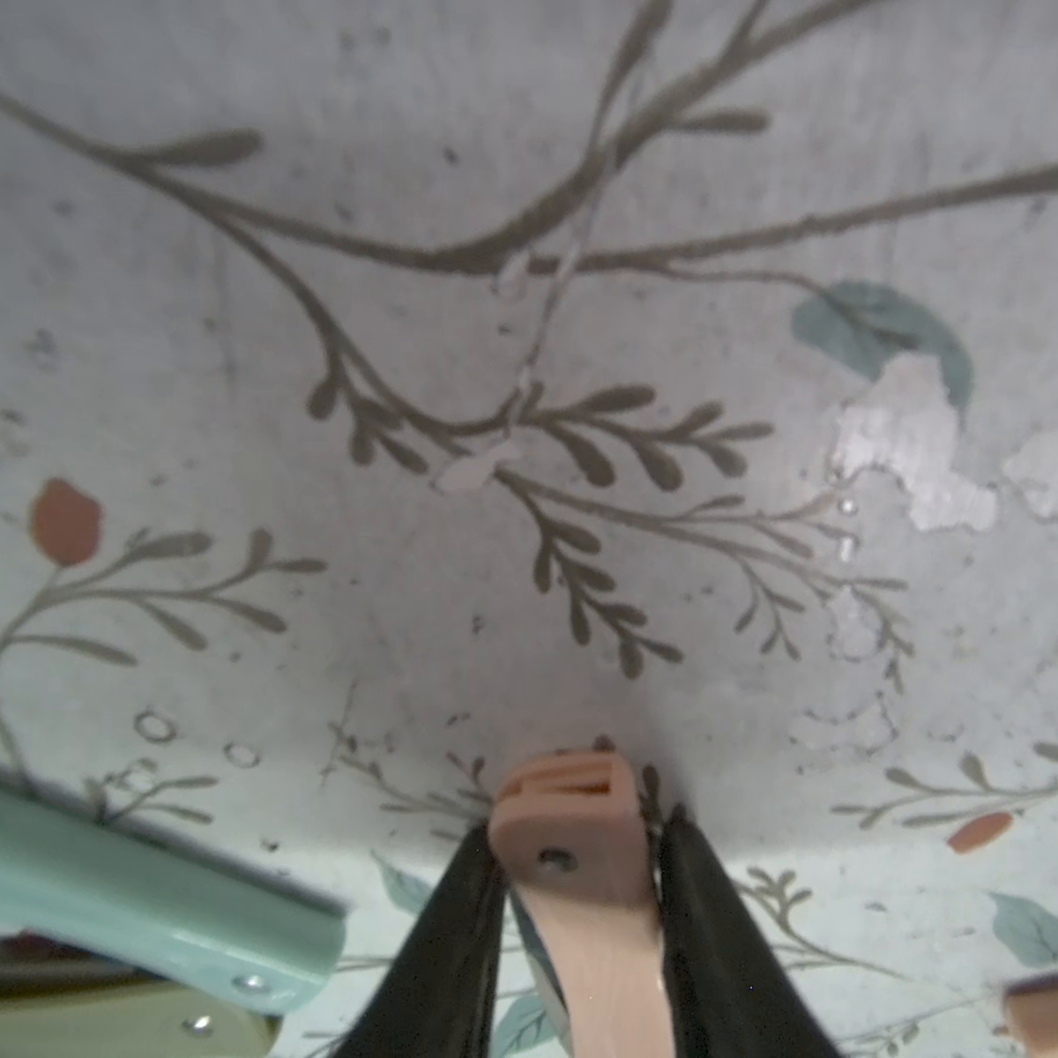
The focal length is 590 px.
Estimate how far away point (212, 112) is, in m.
0.049
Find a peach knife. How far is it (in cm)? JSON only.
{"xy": [590, 917], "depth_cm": 8.6}
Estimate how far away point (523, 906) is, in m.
0.088
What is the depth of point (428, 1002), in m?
0.065
